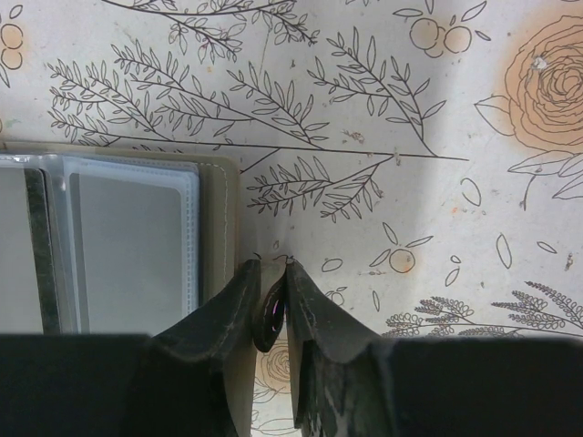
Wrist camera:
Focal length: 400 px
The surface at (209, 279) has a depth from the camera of 12.9 centimeters.
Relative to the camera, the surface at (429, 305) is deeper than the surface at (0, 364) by 11.8 centimeters.
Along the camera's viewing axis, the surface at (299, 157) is 14.2 centimeters out.
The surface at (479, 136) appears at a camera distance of 13.3 centimeters.
